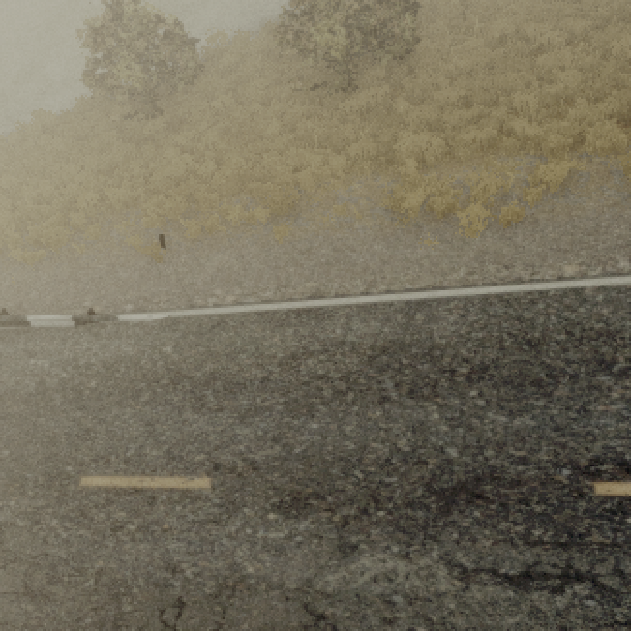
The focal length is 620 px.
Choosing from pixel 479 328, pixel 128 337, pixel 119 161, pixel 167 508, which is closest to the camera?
pixel 167 508

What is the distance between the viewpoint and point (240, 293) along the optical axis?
39.9 feet

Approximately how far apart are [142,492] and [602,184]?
9.92 m

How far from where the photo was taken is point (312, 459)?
9.31 metres

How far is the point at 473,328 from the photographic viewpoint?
10593 millimetres

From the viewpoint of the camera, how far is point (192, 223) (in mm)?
13166

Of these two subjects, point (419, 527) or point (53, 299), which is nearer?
point (419, 527)

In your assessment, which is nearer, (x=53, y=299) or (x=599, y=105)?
(x=53, y=299)

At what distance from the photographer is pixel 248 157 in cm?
1508

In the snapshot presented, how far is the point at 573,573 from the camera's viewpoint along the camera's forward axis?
7940 mm

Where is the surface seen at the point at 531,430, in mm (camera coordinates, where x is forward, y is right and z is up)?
(9223, 2903, -1630)

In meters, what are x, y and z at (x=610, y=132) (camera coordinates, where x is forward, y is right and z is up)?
(13.10, 5.40, 3.41)

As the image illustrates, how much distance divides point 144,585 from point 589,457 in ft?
20.6

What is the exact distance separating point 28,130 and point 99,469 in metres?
12.2

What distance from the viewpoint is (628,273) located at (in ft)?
36.2

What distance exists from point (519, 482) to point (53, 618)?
675 centimetres

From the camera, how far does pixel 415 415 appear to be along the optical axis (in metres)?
9.60

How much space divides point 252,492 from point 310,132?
941 cm

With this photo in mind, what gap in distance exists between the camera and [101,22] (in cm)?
1520

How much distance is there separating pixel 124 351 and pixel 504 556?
7.13m

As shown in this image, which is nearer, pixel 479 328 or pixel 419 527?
pixel 419 527

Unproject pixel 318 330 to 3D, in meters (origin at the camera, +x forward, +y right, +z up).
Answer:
(11.02, -0.03, -0.27)

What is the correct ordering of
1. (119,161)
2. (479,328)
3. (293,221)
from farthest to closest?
(119,161)
(293,221)
(479,328)
